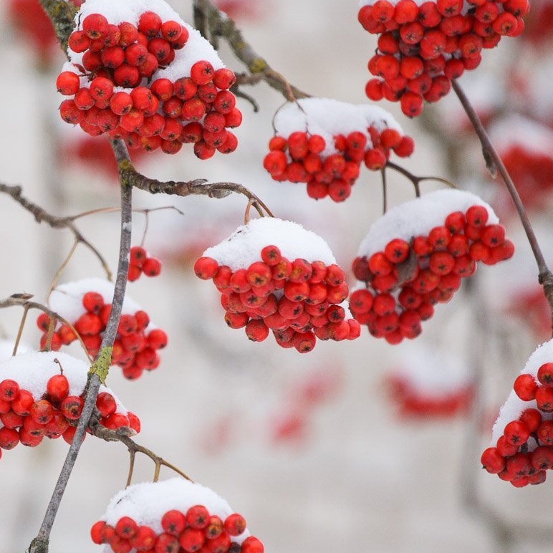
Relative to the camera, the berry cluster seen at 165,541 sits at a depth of 62.5 centimetres.
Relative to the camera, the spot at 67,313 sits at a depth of 74.0 centimetres.
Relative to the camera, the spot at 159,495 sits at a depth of 63.9 centimetres.
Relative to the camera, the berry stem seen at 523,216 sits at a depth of 70.1 centimetres.
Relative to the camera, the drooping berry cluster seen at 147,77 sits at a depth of 64.2 centimetres.
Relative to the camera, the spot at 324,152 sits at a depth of 73.0 centimetres.
